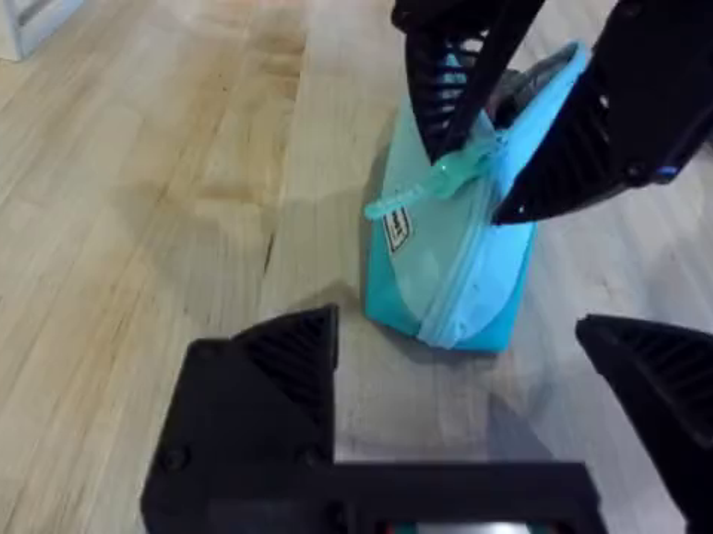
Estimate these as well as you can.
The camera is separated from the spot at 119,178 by 12.0 in.
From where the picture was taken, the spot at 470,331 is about 10.1 in away.
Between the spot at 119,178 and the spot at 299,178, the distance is 4.1 in.
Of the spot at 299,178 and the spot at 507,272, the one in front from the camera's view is the spot at 507,272.
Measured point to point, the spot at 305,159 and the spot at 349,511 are 11.6 in apart.
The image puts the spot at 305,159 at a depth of 13.9 in.
